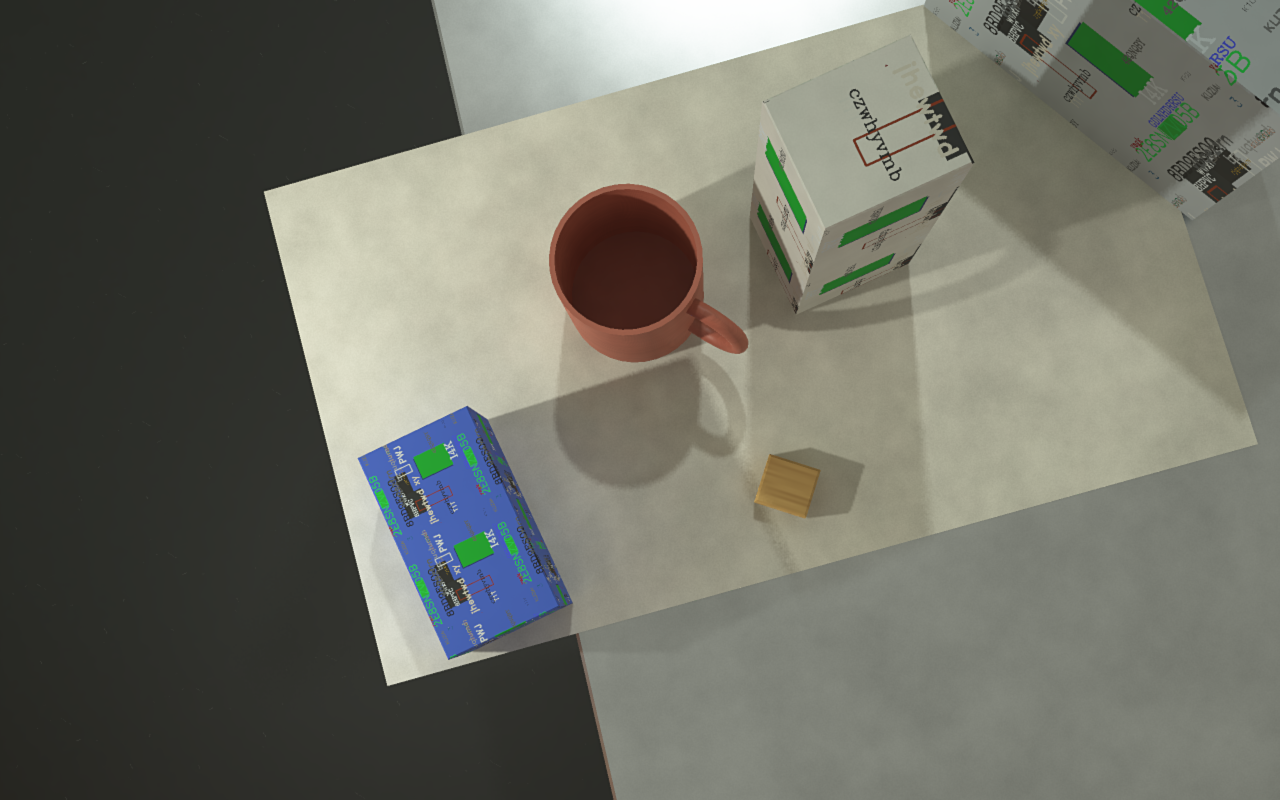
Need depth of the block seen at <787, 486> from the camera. Around 86 centimetres
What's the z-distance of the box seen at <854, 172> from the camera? Around 67 centimetres
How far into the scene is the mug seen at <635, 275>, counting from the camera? Around 89 centimetres
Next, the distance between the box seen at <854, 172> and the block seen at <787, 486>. Around 25 centimetres
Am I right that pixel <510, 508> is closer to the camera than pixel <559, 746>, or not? Yes
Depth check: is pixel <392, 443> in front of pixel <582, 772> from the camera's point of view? Yes
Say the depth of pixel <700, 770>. Around 86 centimetres
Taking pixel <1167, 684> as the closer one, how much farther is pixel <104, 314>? Around 102 centimetres
